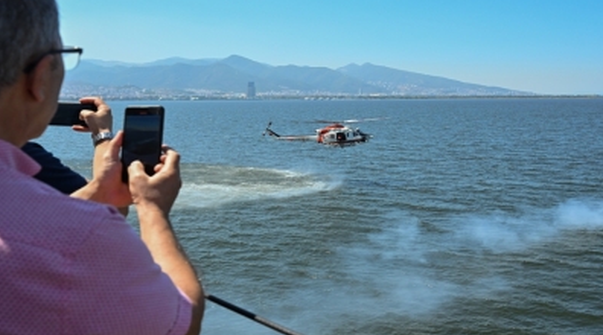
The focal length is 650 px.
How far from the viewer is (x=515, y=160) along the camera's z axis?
1755 inches

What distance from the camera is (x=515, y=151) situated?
2009 inches

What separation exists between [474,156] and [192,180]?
22.9 m

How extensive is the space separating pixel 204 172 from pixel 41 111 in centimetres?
3641

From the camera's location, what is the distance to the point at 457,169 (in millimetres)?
39698

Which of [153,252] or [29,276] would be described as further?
[153,252]

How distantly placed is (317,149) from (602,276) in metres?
34.4

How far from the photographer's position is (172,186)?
1.79 metres

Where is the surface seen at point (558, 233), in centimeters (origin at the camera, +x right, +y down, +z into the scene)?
(890, 228, 2296)

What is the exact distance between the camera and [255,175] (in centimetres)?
3634

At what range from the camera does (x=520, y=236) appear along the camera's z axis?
73.4 ft

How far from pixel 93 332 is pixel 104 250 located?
0.17 meters

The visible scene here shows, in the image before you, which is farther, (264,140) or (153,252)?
(264,140)

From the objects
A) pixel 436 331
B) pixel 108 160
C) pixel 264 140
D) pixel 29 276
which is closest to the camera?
pixel 29 276

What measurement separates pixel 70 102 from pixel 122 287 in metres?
1.32

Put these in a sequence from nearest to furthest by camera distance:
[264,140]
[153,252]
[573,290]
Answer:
[153,252], [573,290], [264,140]

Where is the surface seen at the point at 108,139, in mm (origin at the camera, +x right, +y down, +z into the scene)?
(-657, -96, 2181)

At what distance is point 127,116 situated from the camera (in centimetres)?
202

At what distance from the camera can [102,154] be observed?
205 centimetres

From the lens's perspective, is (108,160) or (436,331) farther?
(436,331)

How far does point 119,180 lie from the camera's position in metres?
1.97

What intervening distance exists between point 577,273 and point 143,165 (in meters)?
18.8

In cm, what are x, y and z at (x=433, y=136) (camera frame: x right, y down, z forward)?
(1389, -333, 6883)
